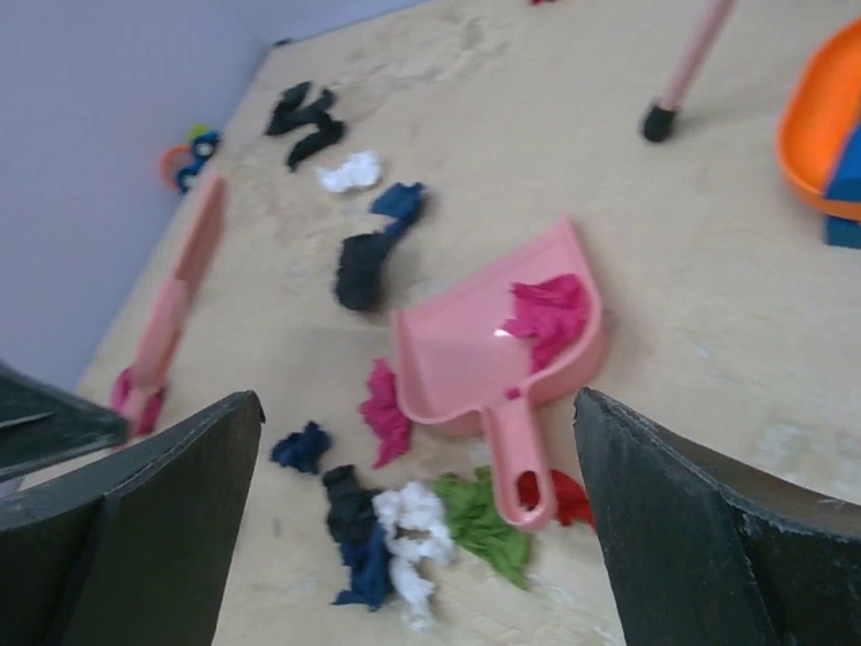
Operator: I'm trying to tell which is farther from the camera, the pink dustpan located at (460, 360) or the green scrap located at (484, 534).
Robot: pink dustpan
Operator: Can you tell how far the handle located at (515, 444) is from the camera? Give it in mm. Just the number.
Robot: 312
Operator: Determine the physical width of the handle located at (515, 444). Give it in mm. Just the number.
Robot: 28
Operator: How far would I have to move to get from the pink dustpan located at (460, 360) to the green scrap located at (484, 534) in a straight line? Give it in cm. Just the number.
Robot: 12.0
